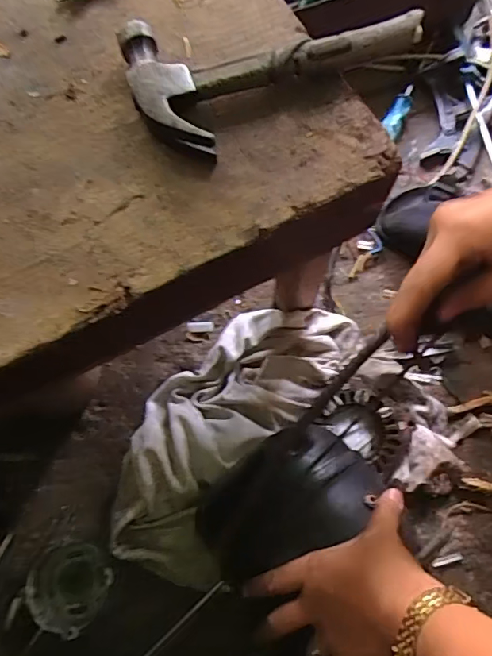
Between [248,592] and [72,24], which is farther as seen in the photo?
[248,592]

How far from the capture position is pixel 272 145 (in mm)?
332

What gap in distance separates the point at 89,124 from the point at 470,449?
1.733 feet

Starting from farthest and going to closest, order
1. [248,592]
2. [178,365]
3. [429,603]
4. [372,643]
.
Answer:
[178,365]
[248,592]
[372,643]
[429,603]

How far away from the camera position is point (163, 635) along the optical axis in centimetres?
51.7

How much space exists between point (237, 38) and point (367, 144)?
0.424ft

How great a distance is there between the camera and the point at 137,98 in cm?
32.1

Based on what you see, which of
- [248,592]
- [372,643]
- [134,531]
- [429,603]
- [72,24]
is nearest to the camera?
[429,603]

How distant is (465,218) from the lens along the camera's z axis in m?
0.278

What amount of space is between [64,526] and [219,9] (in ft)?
1.751

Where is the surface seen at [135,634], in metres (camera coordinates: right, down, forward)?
(-0.117, 0.324, 0.524)

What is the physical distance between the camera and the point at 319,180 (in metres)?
0.322

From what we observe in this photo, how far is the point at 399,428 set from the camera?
552 mm

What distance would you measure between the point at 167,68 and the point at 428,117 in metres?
0.541

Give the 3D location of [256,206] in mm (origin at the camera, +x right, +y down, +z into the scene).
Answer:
(7, -78, 318)

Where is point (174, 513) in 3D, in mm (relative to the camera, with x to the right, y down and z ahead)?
(-79, 205, 547)

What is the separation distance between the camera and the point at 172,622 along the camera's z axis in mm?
527

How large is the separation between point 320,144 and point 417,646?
308 millimetres

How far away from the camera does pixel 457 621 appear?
0.877ft

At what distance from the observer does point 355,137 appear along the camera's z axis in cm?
33.4

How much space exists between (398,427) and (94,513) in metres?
0.360

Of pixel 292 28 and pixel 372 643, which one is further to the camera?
pixel 292 28

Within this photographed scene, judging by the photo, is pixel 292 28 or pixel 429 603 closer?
pixel 429 603
